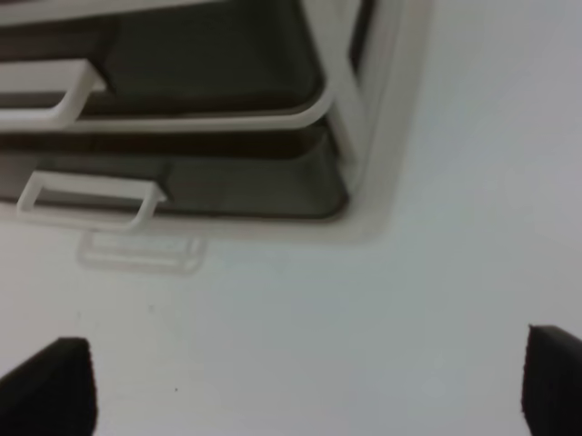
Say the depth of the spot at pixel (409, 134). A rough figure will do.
around 37 cm
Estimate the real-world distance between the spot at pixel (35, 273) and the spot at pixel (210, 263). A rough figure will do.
around 14 cm
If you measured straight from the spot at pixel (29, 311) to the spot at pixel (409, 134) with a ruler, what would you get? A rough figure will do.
around 29 cm
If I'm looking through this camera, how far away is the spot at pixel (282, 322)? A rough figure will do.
around 35 cm
